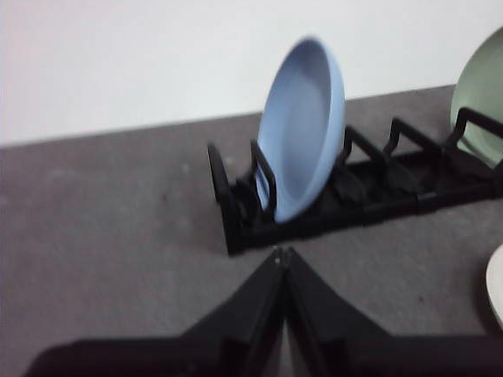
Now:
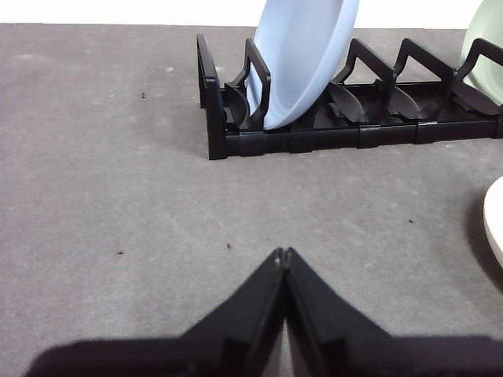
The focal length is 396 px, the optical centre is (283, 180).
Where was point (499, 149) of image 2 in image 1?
[498, 210]
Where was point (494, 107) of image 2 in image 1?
[488, 171]
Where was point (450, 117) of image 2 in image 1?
[449, 184]
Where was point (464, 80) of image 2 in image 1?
[458, 145]
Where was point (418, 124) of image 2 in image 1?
[417, 198]
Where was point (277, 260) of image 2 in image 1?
on the gripper
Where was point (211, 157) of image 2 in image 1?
[229, 254]
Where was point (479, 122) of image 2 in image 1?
[476, 187]
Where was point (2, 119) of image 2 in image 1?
[42, 239]
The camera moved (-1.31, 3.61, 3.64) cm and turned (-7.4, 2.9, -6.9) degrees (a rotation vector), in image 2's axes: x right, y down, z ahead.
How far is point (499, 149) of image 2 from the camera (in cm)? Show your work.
Same point in image 1: (498, 210)
Lens distortion: small
Without the rotation = (498, 210) rotated by (7.4, -2.9, 6.9) degrees = (470, 182)
Parallax in y = 182 - 149 = 33 px
Pixels from centre = 182 - 180 = 2 px
Depth = (focal length · move down - pixels from centre · move ahead) / parallax = (396 · 3.61 - 2 · 3.64) / 33 = (1429.56 - 7.28) / 33 = 1422.28 / 33 = 43.1 cm
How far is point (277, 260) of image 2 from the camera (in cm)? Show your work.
Same point in image 1: it moves with the camera, so can't triangulate
Estimated depth ≈ 11.7 cm
